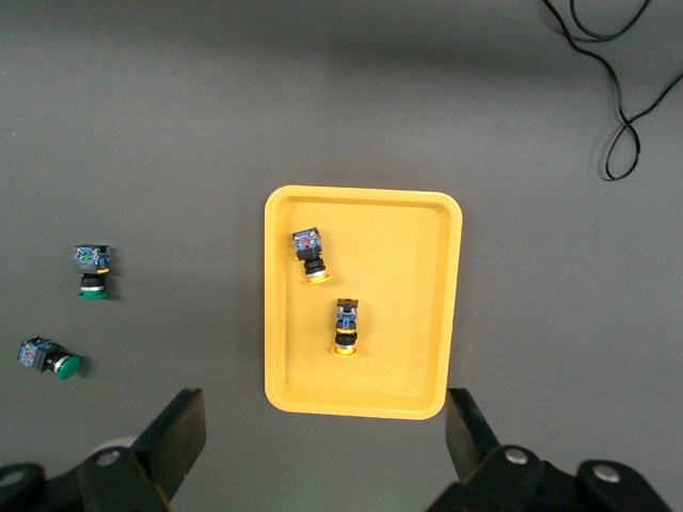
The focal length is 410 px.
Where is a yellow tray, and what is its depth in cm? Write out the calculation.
Pixel: (390, 255)
Edge pixels: (353, 415), (364, 189)
Span in the image = √((364 - 353)² + (415 - 189)²) = 226 px
Actual span ≈ 33.7 cm
Depth = focal length × actual span / span in the image = 410 × 33.7 / 226 = 61.1 cm
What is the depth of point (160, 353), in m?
0.648
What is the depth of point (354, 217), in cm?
58.8
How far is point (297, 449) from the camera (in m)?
0.667
